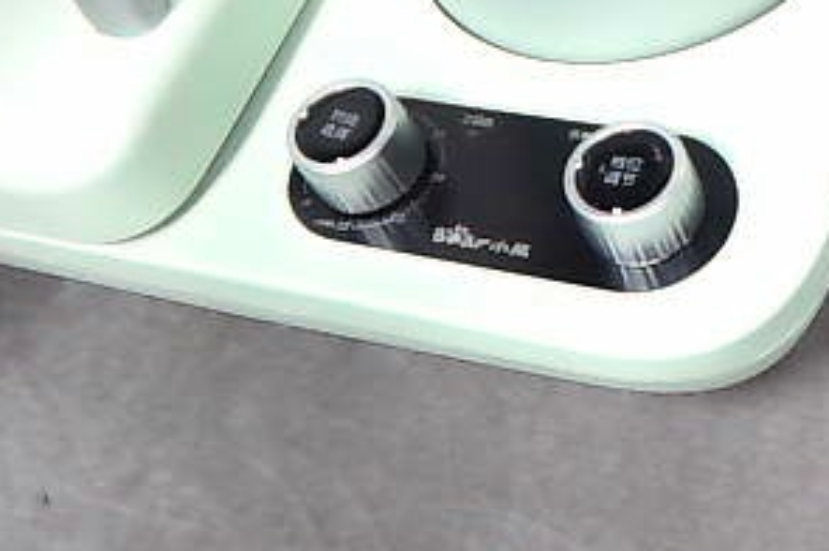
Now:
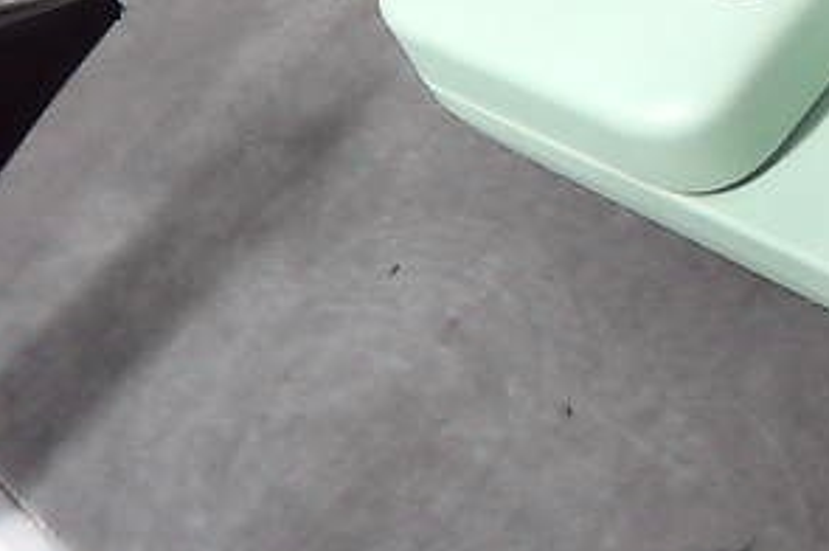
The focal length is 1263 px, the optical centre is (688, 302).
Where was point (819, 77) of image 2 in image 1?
[228, 104]
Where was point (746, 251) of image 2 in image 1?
[202, 290]
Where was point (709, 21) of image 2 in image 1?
[98, 66]
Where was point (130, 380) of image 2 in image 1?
out of view
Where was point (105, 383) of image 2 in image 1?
out of view
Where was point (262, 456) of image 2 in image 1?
out of view
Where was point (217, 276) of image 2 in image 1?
out of view
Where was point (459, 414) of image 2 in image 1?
out of view
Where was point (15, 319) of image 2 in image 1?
out of view
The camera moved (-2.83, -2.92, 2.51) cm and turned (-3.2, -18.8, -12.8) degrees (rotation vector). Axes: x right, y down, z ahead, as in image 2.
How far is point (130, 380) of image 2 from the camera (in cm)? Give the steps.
Same point in image 1: out of view, so can't triangulate
Depth by eye ≈ 51.4 cm
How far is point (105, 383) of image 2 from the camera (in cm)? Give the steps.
Same point in image 1: out of view, so can't triangulate
Depth by eye ≈ 51.9 cm
